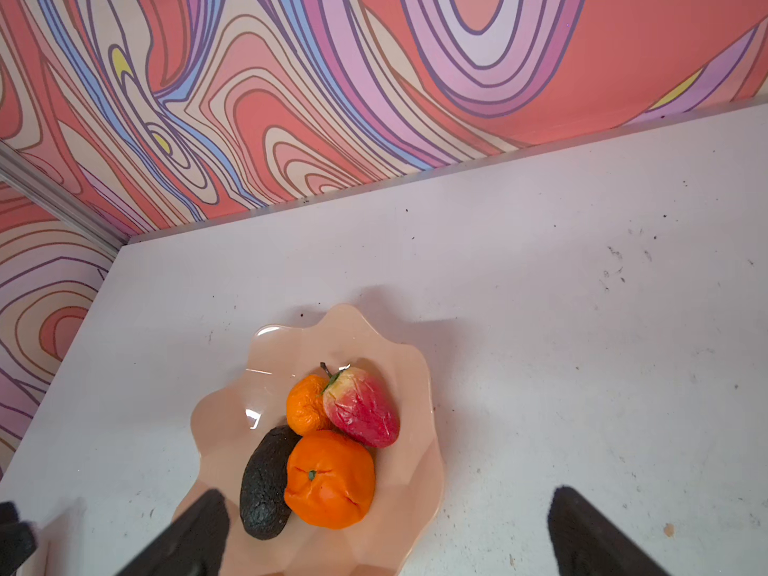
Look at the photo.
After a vertical flip (top swapped with bottom), which half of the image would the dark avocado be in, left or right?
a. left b. right
-> a
Measuring sideways from the dark avocado, which edge of the frame, left or right, could a ruler reach only in the longest distance?
a. left b. right
-> b
